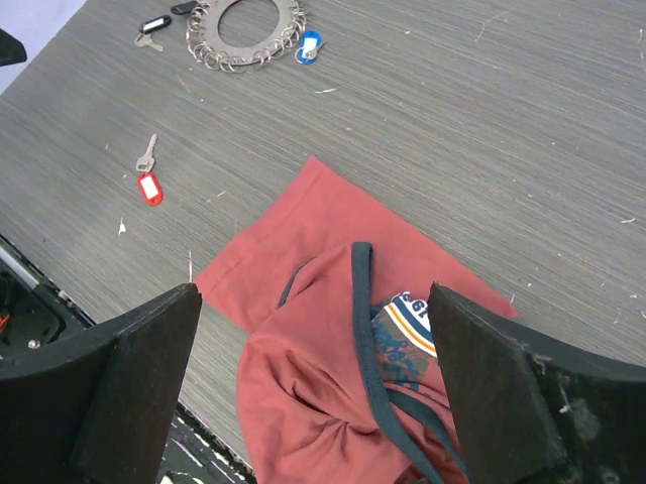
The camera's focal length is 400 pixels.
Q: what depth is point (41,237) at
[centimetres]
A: 48.6 centimetres
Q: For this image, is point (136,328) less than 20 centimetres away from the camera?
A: Yes
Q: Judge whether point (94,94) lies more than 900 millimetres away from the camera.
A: No
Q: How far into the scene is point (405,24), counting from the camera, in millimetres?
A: 480 millimetres
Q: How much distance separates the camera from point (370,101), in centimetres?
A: 45.7 centimetres
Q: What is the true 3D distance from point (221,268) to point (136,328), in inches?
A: 11.8 inches
